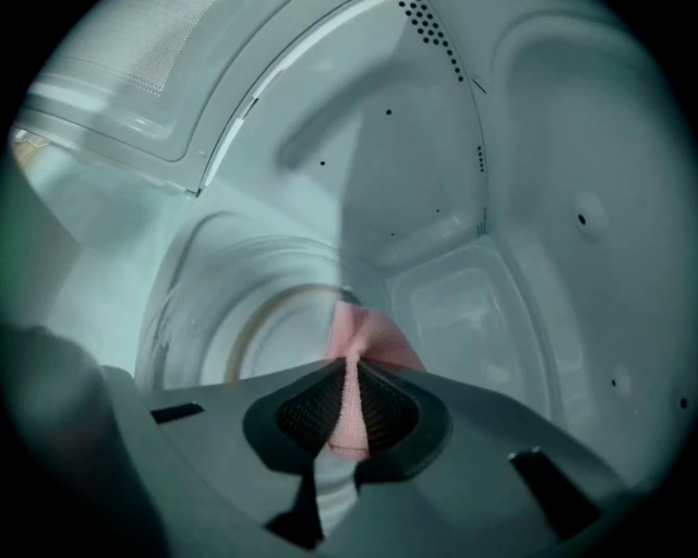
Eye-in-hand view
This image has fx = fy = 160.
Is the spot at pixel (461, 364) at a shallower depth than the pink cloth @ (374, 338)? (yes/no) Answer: No.
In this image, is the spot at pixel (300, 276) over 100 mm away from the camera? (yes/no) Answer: Yes.
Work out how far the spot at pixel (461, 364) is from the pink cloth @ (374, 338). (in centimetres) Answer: 16.0 cm.
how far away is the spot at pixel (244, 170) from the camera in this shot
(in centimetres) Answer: 9.7 cm.
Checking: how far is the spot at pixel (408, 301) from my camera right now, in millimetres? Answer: 245 mm.
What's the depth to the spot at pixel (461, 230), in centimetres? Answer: 18.6 cm.
